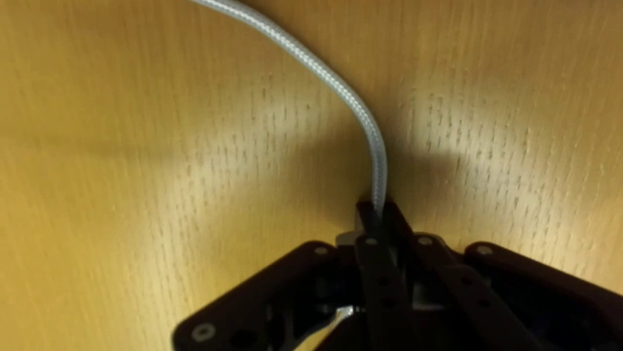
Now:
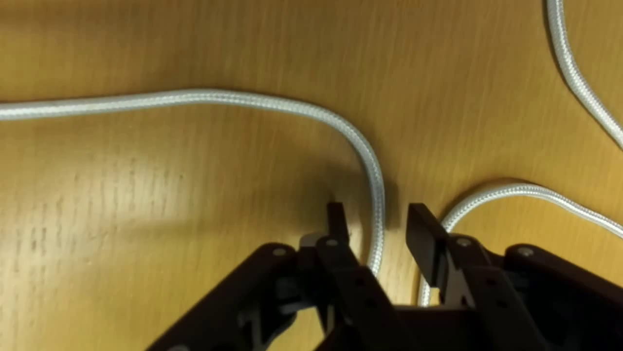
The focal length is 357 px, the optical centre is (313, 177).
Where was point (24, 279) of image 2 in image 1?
[260, 125]
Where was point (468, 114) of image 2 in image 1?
out of view
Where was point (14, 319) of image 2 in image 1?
[256, 163]
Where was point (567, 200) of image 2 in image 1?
out of view
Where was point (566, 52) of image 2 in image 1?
out of view
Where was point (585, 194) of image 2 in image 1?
out of view
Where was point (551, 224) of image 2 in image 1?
out of view
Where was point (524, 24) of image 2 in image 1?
out of view
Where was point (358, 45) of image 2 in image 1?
out of view
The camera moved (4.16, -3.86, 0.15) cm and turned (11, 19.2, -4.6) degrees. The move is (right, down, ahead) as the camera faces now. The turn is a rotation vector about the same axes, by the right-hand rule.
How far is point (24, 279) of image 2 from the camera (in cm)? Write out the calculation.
Same point in image 1: (260, 125)
Lens distortion: small
Without the rotation = (260, 125) rotated by (-11, -19.2, 4.6) degrees = (129, 183)
Disparity in x = 129 - 24 = 105 px
Pixels from centre = 129 - 313 = -184 px
Depth = (focal length * move right - pixels from centre * move ahead) / disparity = (357 * 4.16 - (-184) * 0.15) / 105 = (1485.12 - (-27.6)) / 105 = 1512.72 / 105 = 14.4 cm
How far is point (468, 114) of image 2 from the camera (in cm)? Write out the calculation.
Same point in image 1: out of view, so can't triangulate
Depth ~ 18.0 cm
